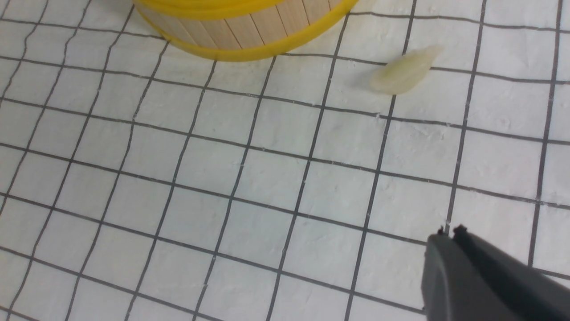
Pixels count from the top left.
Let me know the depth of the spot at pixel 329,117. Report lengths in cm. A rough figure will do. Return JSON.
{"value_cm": 30}
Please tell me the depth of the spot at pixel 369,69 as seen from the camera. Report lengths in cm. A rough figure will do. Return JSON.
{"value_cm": 30}
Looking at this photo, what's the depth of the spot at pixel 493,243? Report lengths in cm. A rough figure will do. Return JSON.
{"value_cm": 25}
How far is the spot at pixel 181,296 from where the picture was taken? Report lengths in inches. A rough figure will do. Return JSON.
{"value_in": 11}
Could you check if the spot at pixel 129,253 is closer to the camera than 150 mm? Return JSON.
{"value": false}
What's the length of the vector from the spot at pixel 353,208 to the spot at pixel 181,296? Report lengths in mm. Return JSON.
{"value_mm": 138}
